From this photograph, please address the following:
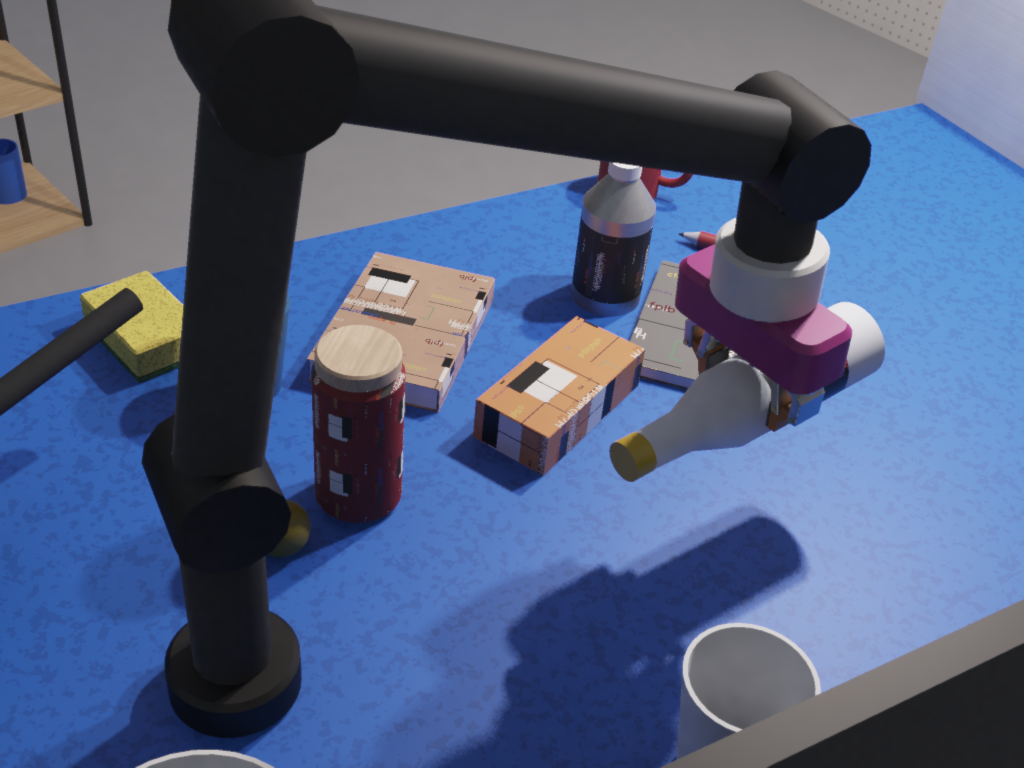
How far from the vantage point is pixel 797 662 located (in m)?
0.77

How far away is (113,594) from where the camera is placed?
0.89 m

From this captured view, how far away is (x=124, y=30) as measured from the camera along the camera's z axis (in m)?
2.98

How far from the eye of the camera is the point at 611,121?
65.7 cm

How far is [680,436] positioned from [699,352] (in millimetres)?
79

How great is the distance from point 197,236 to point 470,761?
0.40 m

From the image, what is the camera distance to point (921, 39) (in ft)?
10.54

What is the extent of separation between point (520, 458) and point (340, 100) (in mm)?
509

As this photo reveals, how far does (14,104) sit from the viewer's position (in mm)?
2124

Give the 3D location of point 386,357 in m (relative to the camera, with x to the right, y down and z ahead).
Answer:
(-0.089, -0.019, 0.886)

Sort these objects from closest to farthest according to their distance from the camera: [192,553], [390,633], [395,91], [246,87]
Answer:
[246,87]
[395,91]
[192,553]
[390,633]

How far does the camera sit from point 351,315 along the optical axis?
1121 millimetres

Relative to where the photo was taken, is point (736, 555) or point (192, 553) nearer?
point (192, 553)

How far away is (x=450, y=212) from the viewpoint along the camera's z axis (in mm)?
1312

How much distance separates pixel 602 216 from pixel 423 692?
1.572ft

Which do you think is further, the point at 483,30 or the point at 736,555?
the point at 483,30

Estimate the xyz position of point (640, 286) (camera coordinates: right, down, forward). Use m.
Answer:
(0.123, -0.093, 1.192)
